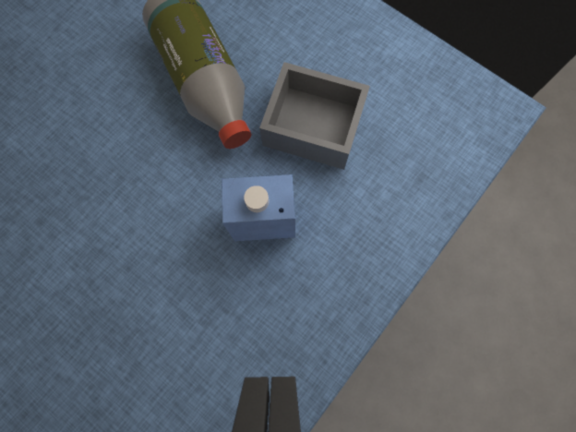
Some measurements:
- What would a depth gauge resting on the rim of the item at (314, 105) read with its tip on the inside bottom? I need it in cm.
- About 3.5 cm
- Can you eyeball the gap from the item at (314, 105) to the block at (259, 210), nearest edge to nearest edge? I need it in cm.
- About 4.8 cm
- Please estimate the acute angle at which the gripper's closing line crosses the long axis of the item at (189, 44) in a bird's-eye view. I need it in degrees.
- About 64 deg
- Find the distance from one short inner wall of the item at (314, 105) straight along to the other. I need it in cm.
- About 7.8 cm
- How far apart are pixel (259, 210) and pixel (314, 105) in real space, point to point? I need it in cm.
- About 16.5 cm
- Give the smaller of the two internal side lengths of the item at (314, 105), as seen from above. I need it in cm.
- About 6.4 cm
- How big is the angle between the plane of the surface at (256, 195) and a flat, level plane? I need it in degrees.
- About 0 deg
